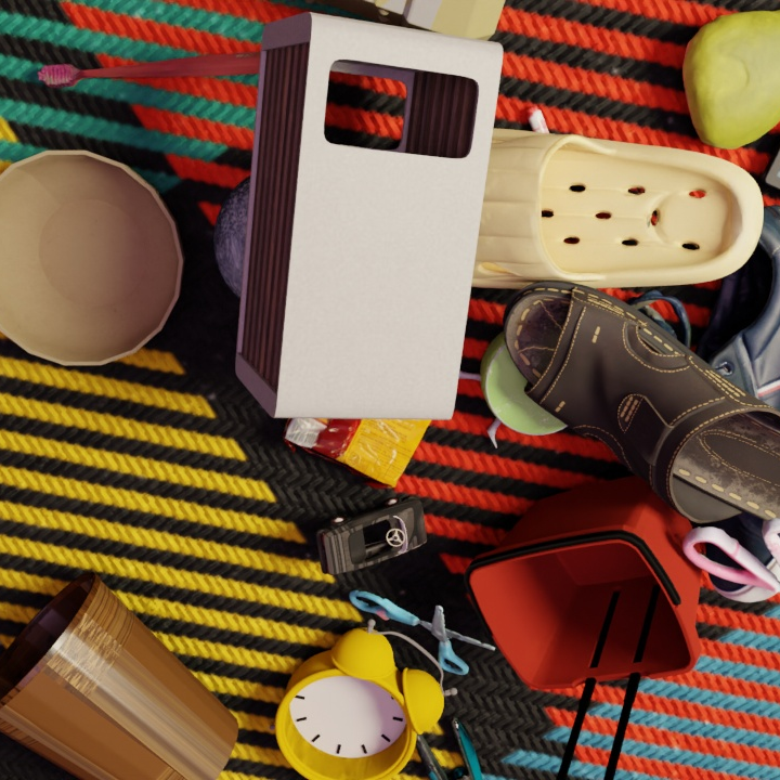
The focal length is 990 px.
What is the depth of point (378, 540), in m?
0.747
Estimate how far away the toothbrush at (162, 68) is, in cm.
70.4
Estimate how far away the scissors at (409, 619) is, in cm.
78.1
